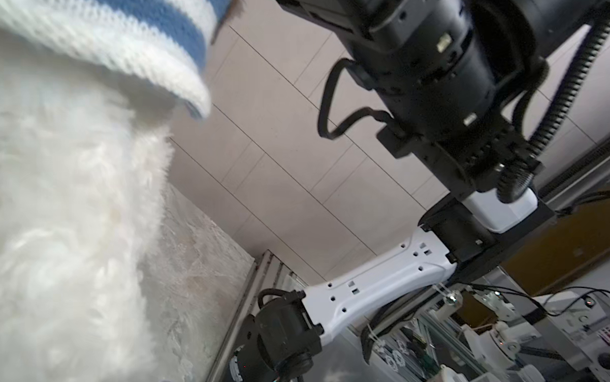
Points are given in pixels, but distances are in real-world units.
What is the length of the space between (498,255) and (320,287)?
8.11 inches

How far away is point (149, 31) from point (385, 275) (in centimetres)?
41.6

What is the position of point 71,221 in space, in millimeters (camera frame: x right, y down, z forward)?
(-59, 7, 77)

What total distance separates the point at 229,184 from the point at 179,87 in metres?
0.67

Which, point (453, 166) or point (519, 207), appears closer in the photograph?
point (453, 166)

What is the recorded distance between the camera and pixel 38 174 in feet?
0.23

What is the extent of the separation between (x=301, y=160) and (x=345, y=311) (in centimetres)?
34.9

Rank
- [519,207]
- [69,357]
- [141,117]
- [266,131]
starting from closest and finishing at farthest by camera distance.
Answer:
[69,357] < [141,117] < [519,207] < [266,131]

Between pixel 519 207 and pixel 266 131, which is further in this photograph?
pixel 266 131

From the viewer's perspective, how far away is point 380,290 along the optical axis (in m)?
0.45

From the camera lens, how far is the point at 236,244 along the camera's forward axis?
0.71 metres

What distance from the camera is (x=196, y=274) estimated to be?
1.847ft

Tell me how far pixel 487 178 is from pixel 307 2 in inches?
6.33

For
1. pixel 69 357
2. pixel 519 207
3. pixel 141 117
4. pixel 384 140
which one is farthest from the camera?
pixel 519 207

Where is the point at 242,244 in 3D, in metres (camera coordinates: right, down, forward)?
(-0.155, 0.120, 0.792)

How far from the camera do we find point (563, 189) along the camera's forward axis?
2.166 ft

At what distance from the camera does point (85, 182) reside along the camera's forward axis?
0.08 meters

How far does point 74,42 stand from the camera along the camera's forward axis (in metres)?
0.07

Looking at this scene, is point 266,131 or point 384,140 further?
point 266,131

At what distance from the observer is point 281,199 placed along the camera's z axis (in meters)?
0.75

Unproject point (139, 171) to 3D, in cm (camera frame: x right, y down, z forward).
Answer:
(-5.3, -0.6, 10.0)

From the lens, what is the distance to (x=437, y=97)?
0.666ft

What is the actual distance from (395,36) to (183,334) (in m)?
0.46
